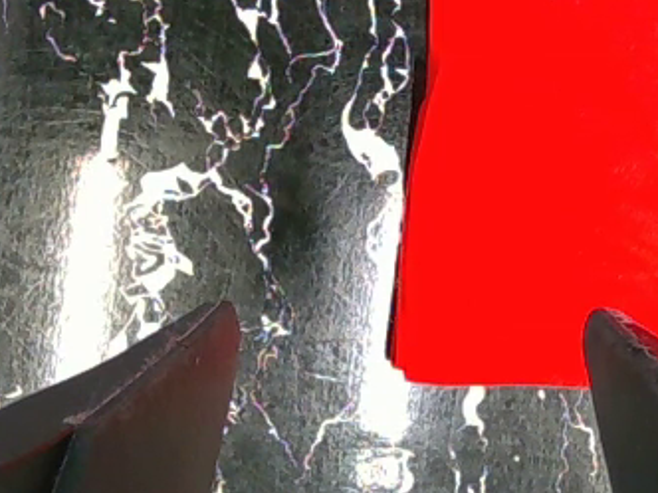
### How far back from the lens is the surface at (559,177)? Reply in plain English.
Depth: 12.6 inches.

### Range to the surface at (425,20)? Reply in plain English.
Its depth is about 12.2 inches.

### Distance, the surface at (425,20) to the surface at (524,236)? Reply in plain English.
About 3.9 inches, straight-line.

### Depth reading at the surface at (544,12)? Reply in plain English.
12.3 inches from the camera.

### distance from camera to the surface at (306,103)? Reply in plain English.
About 12.2 inches.

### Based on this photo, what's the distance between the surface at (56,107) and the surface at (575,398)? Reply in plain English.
I'd say 9.6 inches.

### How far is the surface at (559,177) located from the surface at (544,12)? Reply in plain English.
Straight line: 2.7 inches.

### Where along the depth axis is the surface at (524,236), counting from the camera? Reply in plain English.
The camera is 12.6 inches from the surface at (524,236).

